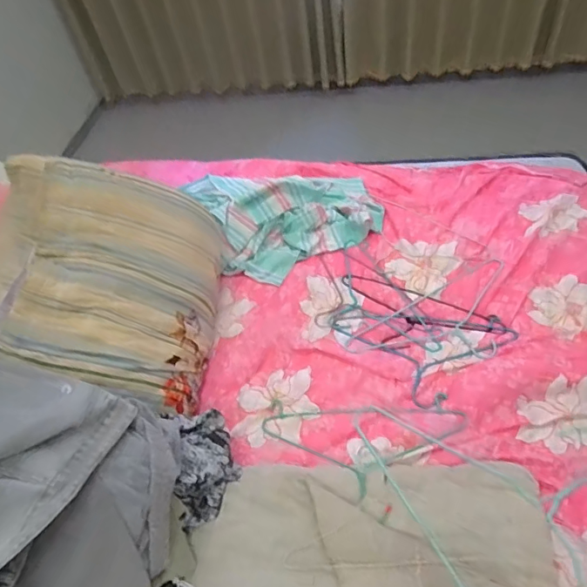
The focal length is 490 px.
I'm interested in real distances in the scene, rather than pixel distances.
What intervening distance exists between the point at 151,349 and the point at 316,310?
41.9 cm

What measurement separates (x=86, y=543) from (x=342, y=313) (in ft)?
2.38

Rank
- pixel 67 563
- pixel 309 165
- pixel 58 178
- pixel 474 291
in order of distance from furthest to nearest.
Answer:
pixel 309 165 → pixel 474 291 → pixel 58 178 → pixel 67 563

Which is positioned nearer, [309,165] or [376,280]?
[376,280]

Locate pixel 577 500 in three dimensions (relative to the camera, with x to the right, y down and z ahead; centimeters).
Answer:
(52.5, 38.2, 90.6)

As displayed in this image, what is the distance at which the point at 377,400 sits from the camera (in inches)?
41.24

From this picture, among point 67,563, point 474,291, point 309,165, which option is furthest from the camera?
point 309,165

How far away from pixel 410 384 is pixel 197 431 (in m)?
0.46

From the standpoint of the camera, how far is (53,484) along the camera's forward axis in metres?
0.70

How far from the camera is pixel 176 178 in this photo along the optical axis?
170.0 cm

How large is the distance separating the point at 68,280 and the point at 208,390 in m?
0.38

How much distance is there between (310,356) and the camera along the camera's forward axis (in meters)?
1.15

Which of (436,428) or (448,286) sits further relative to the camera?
(448,286)

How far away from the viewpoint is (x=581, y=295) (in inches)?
46.20

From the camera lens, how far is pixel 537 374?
1026 millimetres

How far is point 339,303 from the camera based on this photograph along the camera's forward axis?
1.24 meters

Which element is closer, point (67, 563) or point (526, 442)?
point (67, 563)

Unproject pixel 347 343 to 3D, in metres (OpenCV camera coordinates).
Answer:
(0.129, 0.118, 1.160)

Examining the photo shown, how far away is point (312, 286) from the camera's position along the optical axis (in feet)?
4.18

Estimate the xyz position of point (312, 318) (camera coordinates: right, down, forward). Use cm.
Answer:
(4.6, 6.2, 121.8)

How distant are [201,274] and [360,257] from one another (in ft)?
1.42

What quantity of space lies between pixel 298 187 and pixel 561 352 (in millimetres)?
795

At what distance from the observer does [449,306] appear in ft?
3.91
